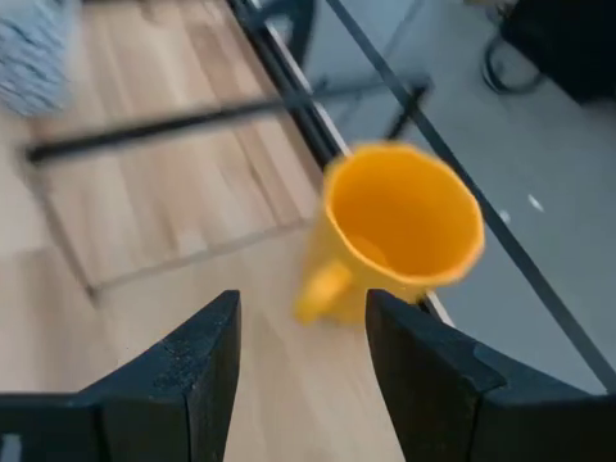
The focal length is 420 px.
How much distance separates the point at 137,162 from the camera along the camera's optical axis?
0.370 metres

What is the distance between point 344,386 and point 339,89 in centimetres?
18.6

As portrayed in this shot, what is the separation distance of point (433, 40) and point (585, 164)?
0.920 metres

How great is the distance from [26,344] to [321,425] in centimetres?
21.1

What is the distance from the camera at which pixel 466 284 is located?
1437 millimetres

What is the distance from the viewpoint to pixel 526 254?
155.7 cm

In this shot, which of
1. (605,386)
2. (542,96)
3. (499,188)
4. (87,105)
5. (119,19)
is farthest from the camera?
(542,96)

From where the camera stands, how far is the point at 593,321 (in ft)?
4.865

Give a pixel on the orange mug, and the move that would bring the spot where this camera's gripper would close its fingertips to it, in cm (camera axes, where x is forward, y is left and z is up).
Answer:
(398, 231), offset (16.4, -5.7, 1.8)

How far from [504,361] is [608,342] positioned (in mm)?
1722

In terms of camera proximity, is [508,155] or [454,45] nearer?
[508,155]

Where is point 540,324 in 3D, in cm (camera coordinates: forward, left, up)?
(142.6, -76.1, -30.7)

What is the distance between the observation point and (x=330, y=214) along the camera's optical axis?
0.213 meters

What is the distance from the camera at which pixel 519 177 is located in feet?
5.767

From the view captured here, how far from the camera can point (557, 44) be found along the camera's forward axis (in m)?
2.023

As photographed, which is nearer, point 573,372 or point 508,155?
point 573,372

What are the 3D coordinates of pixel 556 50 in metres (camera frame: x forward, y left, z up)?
(2.044, -1.159, 0.848)

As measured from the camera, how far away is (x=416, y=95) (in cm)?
23.6
